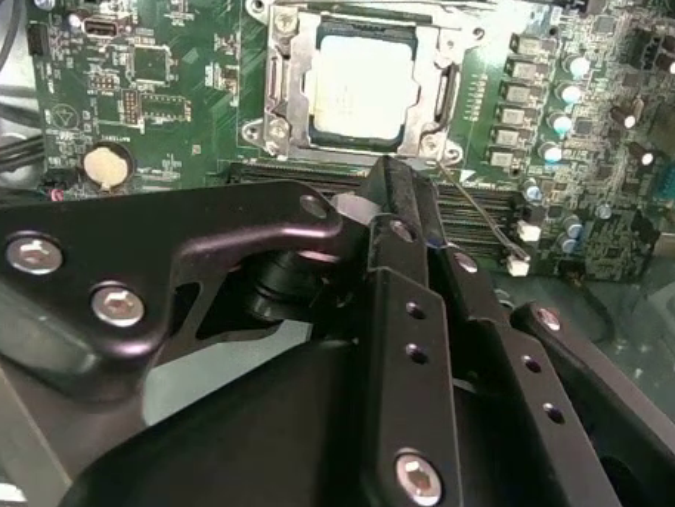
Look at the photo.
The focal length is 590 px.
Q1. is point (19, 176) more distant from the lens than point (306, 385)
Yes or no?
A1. Yes

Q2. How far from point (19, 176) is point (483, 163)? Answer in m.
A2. 0.235

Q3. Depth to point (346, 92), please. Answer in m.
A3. 0.252

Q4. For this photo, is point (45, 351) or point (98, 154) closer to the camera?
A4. point (45, 351)

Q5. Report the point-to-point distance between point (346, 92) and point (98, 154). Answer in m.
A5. 0.119

